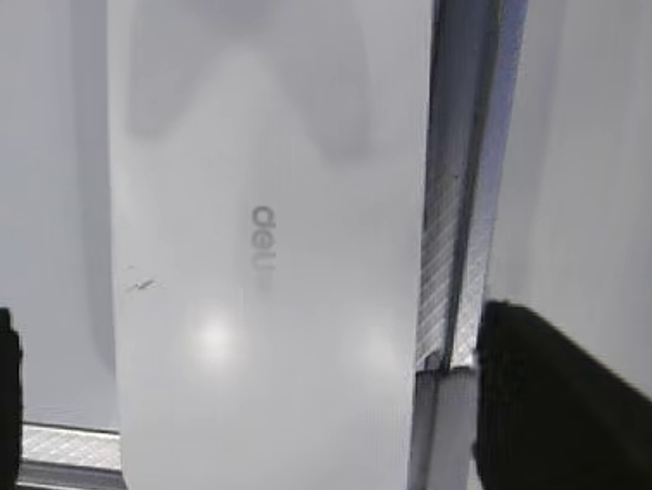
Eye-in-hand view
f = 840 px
- Camera-to-eraser at (266, 213) range? (in cm) Leave out the unit.
= 17.5
- Estimate the camera's range to the spot at pixel (601, 456). (in cm) Leave out the unit.
= 8.8
- Tell me the distance from the viewpoint to the spot at pixel (221, 378). (in cm) Leave out the unit.
= 18.4
- distance camera the spot at pixel (216, 175)
(in cm) Leave out the unit.
= 17.3
